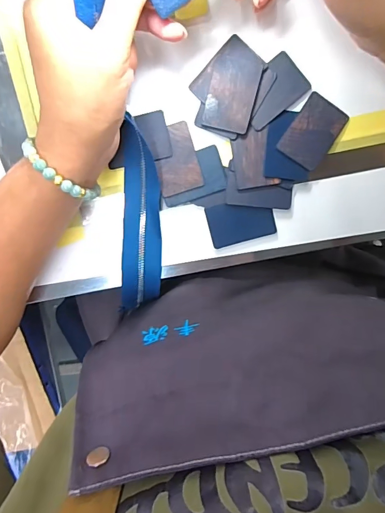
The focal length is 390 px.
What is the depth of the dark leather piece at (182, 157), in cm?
30.0
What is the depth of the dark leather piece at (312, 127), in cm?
29.5
